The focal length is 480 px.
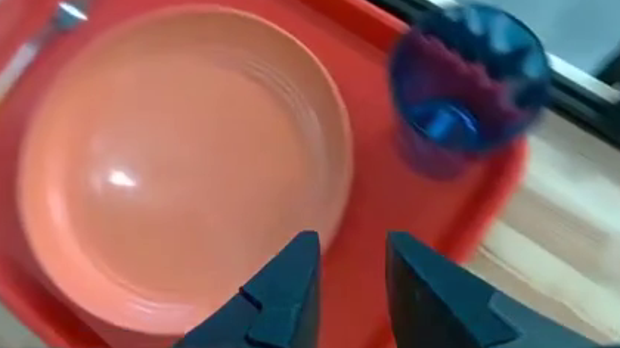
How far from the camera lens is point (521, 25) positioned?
268 mm

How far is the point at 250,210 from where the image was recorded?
37.2 cm

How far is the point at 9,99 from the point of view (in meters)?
0.422

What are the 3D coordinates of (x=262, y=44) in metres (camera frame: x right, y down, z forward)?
(-0.038, -0.104, 0.383)

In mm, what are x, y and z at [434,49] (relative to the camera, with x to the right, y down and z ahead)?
(79, -79, 303)

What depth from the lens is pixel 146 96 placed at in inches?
15.81

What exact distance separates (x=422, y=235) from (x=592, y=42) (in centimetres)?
122.2

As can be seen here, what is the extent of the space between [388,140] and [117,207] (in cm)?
22.2

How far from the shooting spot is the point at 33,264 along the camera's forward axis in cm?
37.8

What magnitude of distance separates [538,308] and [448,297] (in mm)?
311

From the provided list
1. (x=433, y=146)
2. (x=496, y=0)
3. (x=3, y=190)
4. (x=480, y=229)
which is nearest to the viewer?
(x=433, y=146)

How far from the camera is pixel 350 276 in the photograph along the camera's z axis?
13.97 inches

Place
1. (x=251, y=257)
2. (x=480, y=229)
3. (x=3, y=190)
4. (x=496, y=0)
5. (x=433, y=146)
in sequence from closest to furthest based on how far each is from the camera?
(x=433, y=146) → (x=480, y=229) → (x=251, y=257) → (x=3, y=190) → (x=496, y=0)

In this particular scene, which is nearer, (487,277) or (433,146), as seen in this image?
(433,146)

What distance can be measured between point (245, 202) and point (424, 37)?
0.590 ft

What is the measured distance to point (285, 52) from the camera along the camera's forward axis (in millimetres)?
375

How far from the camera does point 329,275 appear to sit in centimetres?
35.7

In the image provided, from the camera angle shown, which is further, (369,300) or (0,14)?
(0,14)

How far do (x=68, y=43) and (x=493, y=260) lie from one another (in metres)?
0.406

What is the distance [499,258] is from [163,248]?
0.253 meters

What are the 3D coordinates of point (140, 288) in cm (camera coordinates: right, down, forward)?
(-12.5, 8.5, 35.4)

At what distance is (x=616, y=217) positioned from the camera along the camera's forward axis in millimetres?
349

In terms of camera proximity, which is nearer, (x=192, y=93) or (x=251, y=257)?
(x=251, y=257)
